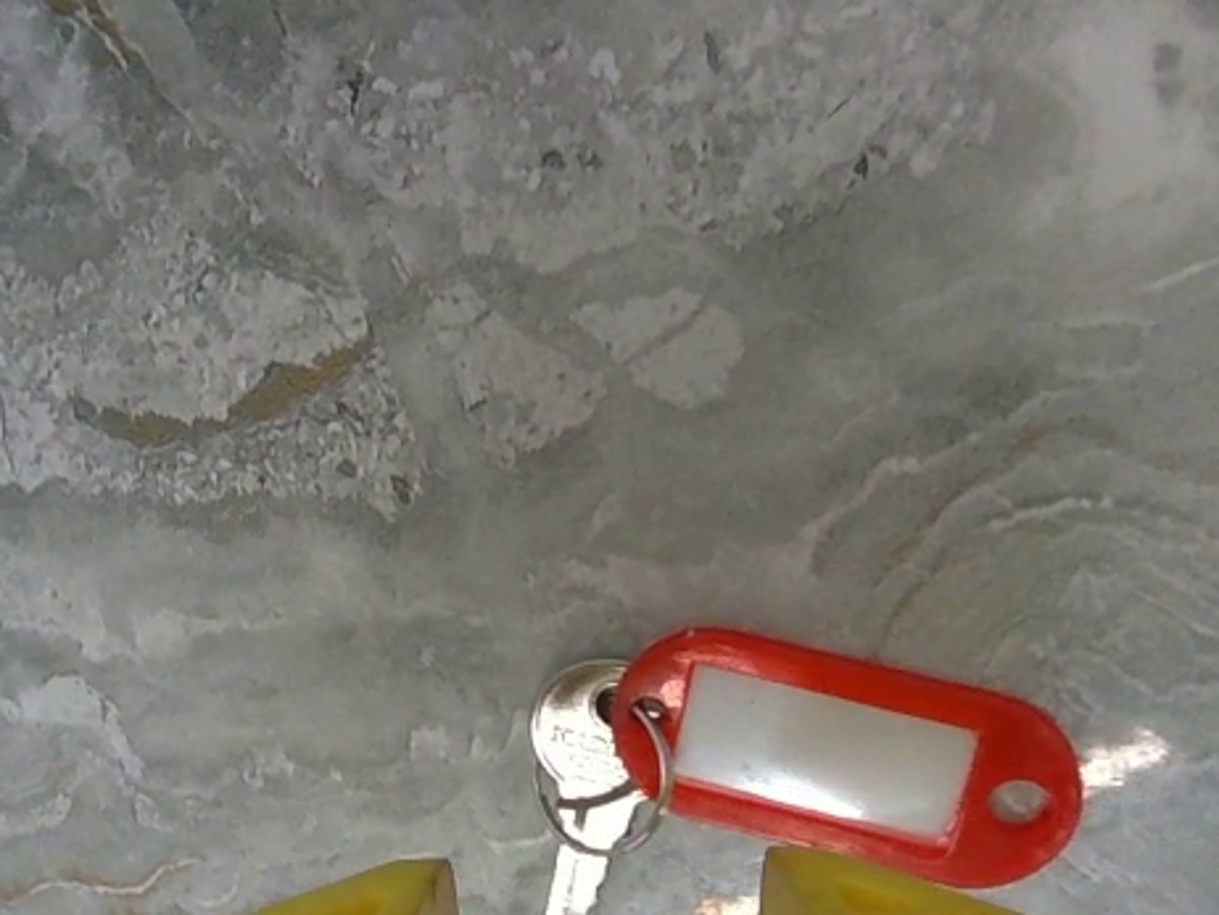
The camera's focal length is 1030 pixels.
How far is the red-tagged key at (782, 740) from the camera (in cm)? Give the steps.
Real size ≈ 4.9 cm
Opposite edges: (617, 699), (1078, 814)
Size in pixels = √((1078 − 617)² + (814 − 699)²) = 475 px
Depth = focal length × real size / size in pixels = 1030 × 4.9 / 475 = 10.6 cm
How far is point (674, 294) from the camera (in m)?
0.10
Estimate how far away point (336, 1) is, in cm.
10.5
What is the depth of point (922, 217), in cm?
9.7
